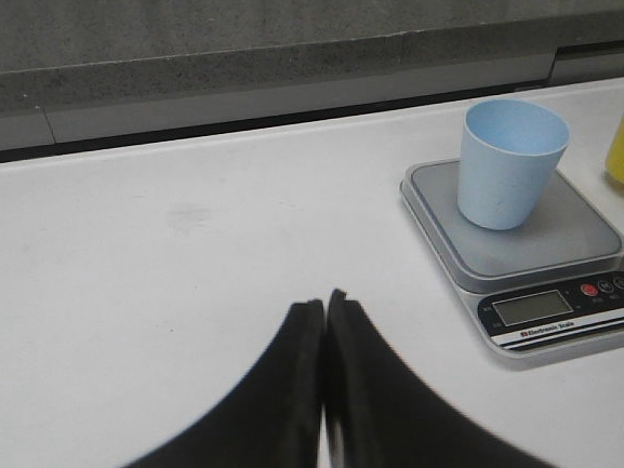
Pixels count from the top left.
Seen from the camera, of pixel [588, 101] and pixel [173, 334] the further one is pixel [588, 101].
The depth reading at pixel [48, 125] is 54.6 cm.
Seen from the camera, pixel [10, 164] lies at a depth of 54.7 cm.
